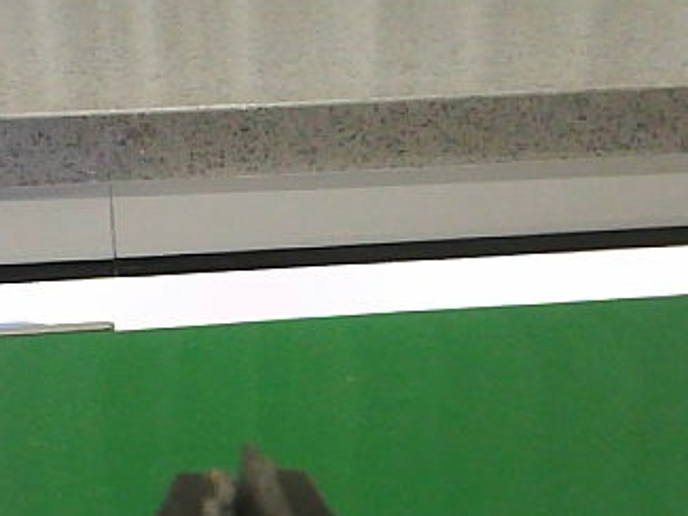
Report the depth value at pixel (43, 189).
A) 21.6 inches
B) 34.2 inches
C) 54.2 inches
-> A
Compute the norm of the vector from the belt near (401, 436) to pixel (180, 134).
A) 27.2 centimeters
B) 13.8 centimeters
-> A
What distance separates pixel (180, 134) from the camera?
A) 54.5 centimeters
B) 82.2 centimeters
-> A
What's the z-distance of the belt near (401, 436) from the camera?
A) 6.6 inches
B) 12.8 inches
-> B
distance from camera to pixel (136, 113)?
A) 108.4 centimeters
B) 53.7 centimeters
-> B
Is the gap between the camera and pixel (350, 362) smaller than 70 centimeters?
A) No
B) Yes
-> B
